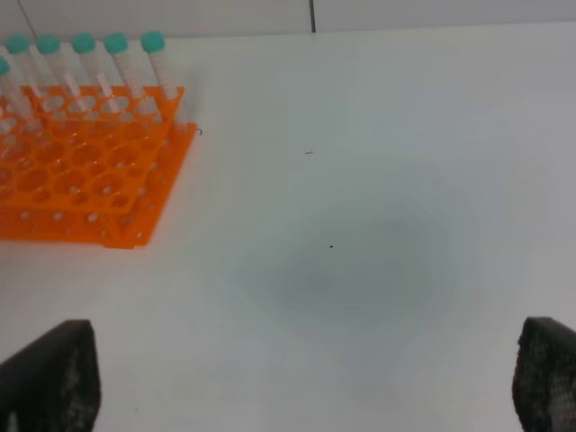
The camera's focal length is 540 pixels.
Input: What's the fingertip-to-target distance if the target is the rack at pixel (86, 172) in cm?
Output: 41.4
